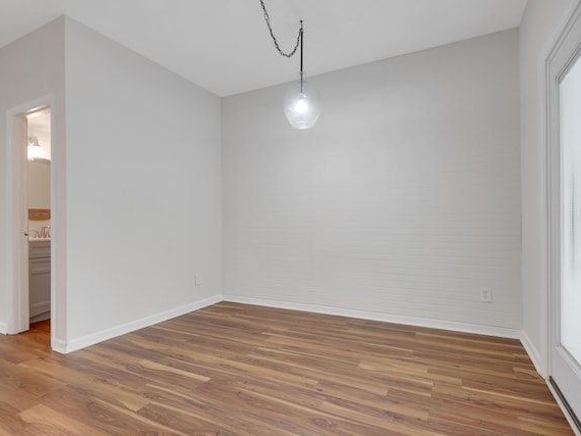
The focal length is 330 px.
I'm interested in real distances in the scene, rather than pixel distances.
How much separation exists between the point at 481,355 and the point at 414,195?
1543 mm

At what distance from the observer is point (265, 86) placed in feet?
13.9

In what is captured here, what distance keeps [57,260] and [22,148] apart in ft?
4.46

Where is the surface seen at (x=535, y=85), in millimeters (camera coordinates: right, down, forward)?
(1791, -972, 2470)

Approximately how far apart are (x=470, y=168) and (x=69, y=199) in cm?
358

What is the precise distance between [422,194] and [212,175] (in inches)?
103

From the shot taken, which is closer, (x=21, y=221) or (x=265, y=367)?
(x=265, y=367)

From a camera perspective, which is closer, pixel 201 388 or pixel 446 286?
pixel 201 388

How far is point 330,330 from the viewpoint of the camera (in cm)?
329

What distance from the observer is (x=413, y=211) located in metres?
3.43

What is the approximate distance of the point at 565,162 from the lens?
1.99 m

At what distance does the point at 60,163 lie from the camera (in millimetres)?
2722

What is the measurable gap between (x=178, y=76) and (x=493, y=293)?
4.05 metres

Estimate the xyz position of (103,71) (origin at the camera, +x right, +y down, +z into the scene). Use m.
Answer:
(-1.73, -1.35, 3.02)

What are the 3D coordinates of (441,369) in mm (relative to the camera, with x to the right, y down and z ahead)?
(1085, 1087, 2412)

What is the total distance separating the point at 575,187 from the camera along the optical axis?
1.84 metres

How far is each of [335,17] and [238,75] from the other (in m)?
1.47

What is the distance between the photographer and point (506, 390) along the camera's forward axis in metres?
2.11

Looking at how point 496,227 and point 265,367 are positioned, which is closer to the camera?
point 265,367

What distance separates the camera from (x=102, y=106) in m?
3.00

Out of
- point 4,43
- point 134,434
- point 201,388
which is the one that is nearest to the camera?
point 134,434

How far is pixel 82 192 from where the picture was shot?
2815 millimetres

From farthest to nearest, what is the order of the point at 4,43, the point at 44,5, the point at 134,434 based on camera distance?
the point at 4,43
the point at 44,5
the point at 134,434
